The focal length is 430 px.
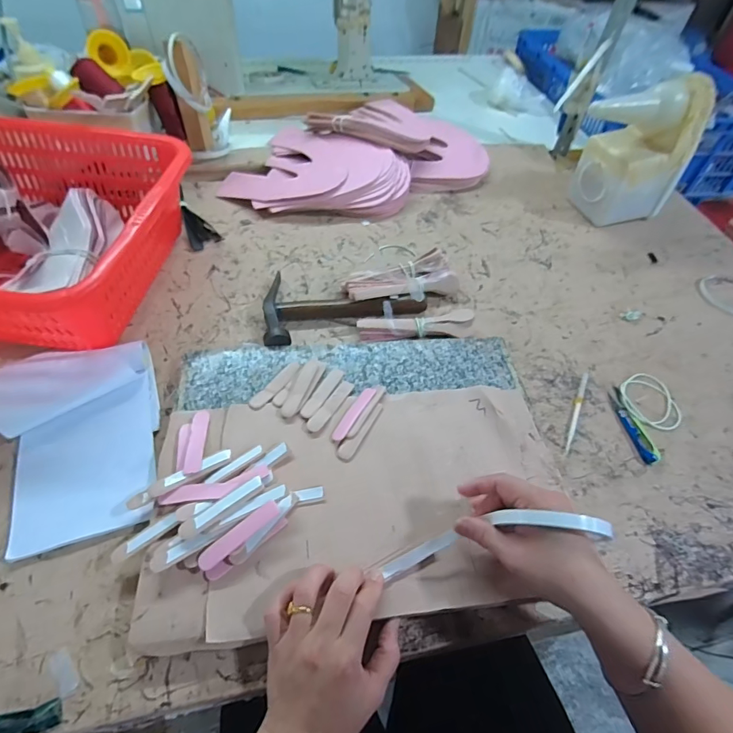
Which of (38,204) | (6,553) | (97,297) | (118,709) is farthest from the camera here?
(38,204)

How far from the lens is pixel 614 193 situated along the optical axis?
2.219 ft

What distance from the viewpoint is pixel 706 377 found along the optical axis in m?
0.56

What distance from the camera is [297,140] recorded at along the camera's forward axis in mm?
770

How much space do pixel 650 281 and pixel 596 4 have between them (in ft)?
5.60

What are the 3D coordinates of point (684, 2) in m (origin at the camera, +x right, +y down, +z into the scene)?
(1.352, -1.547, 1.826)

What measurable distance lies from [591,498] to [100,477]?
1.642ft

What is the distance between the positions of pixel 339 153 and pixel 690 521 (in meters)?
0.70

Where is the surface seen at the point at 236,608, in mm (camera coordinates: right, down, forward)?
(-107, 198, 351)

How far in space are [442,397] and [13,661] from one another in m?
0.44

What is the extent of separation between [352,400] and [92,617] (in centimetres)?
30.0

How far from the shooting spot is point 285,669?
0.32 meters

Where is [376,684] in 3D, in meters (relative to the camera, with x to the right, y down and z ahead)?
(0.008, 0.240, 0.324)

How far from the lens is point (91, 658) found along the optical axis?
34.3cm

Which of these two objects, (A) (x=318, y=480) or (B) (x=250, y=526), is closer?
(B) (x=250, y=526)

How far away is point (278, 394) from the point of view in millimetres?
478

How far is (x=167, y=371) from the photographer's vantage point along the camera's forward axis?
515 mm

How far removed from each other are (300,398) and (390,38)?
2115 mm

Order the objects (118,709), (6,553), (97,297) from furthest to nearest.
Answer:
(97,297) > (6,553) > (118,709)

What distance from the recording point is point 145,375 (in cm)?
48.7

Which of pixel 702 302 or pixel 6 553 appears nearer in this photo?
pixel 6 553

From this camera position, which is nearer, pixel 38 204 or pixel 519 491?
pixel 519 491

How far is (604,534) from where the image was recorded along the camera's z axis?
12.83 inches
